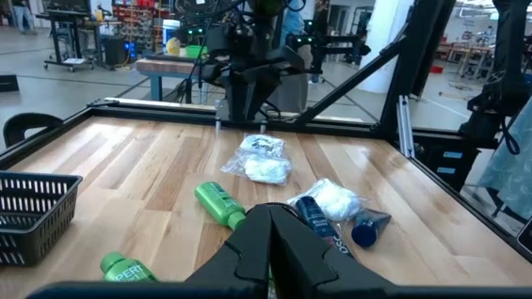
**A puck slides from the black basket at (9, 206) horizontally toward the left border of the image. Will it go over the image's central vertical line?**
No.

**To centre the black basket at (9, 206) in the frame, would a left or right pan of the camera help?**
Left.

